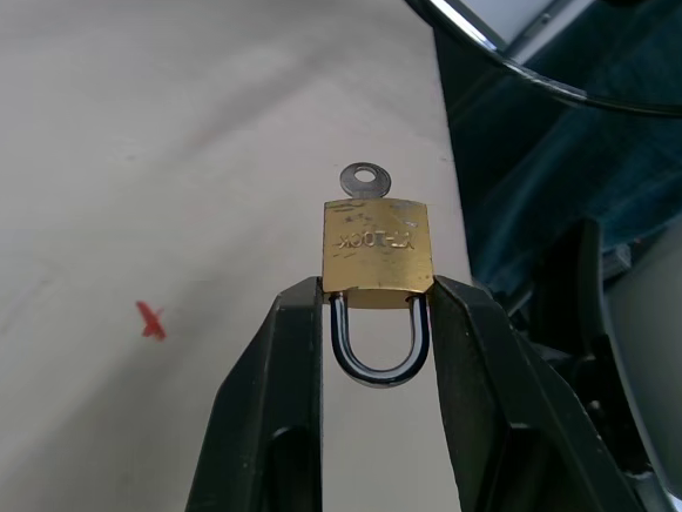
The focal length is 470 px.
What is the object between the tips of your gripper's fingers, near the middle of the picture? A brass padlock with a key
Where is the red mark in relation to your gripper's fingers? On the pale surface, left of the fingers
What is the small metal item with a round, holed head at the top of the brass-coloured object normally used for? Opening a lock
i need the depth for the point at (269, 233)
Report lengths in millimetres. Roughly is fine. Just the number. 205
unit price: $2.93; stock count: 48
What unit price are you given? $2.93
